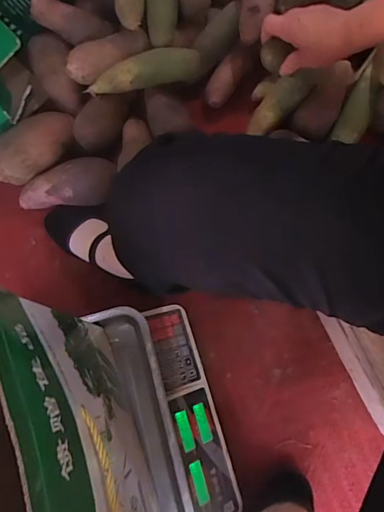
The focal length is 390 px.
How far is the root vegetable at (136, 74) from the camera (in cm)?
68.1
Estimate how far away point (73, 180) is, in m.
0.650
